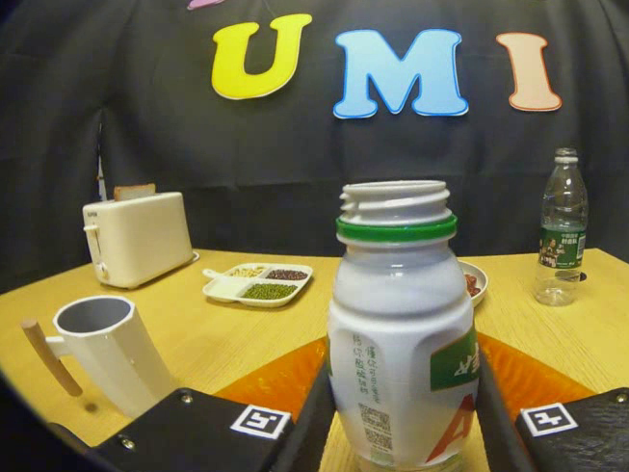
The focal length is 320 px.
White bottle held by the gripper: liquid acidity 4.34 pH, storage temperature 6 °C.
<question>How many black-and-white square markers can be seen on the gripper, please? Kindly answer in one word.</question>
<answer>Two</answer>
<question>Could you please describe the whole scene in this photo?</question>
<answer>A gripper with orange fingers is around a white bottle with a green ring at its neck, in front of a wooden table. On the table are a toaster, a mug, a divided dish of beans or grains, a partly hidden bowl and a clear bottle. Behind it hangs a dark backdrop with large colourful letters on it.</answer>
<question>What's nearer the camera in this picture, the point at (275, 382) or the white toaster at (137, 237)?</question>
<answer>That would be the point at (275, 382).</answer>
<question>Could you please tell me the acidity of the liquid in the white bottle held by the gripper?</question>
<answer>4.34 pH</answer>
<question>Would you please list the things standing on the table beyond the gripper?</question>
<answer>There are a toaster, a mug, a divided dish, a partly hidden bowl and a clear bottle.</answer>
